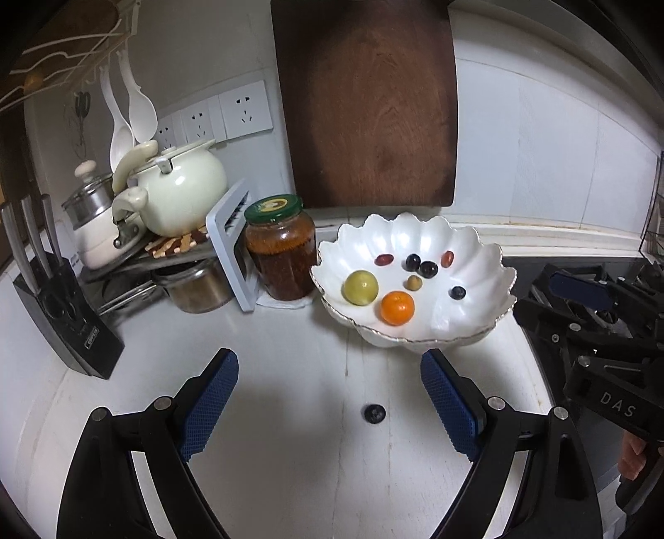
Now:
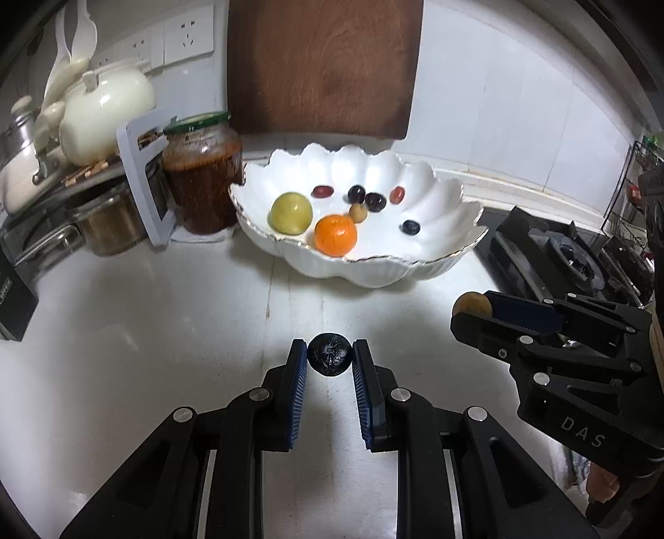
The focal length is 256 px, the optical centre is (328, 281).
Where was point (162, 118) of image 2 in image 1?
[238, 198]
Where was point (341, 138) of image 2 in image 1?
[397, 208]
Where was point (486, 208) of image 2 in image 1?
[525, 260]
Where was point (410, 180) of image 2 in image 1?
[457, 245]
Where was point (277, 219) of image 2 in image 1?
[349, 293]
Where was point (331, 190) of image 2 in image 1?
[391, 257]
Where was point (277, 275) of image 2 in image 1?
[352, 340]
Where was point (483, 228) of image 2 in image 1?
[514, 298]
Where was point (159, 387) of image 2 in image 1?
[261, 427]
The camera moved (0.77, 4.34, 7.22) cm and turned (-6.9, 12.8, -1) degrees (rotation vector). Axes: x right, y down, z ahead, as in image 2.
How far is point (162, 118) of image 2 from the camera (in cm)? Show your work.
Same point in image 1: (238, 198)
Lens distortion: too large to triangulate
Depth by eye ≈ 22.9 cm
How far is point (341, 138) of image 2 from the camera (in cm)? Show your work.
Same point in image 1: (397, 208)
Lens distortion: too large to triangulate
Depth by eye ≈ 36.4 cm
